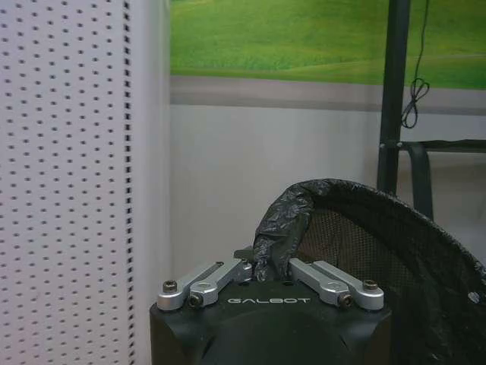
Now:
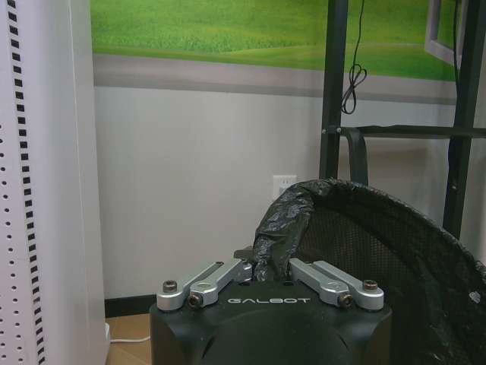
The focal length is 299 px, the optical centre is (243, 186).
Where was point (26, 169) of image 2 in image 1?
[128, 180]
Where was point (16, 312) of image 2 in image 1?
[115, 307]
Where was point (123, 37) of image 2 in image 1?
[189, 59]
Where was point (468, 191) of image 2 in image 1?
out of view
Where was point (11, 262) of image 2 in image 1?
[113, 263]
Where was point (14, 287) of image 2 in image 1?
[114, 285]
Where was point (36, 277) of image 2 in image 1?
[131, 277]
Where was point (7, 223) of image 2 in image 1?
[112, 227]
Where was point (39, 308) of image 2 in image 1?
[132, 305]
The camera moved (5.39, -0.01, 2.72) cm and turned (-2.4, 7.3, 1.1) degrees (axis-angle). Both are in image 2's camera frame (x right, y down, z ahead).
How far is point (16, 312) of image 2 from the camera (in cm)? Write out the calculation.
Same point in image 1: (115, 307)
Lens distortion: small
Corrected for the turn = (115, 307) rotated by (2.4, -7.3, -1.1) degrees = (72, 303)
Disparity in x = 72 - 16 = 56 px
Pixels from centre = 72 - 243 = -171 px
Depth = (focal length · move right - pixels from centre · move ahead) / disparity = (299 · 5.39 - (-171) · 2.72) / 56 = (1611.61 - (-465.12)) / 56 = 2076.73 / 56 = 37.1 cm
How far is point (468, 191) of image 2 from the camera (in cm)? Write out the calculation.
Same point in image 1: out of view, so can't triangulate
Depth by eye ≈ 109.7 cm
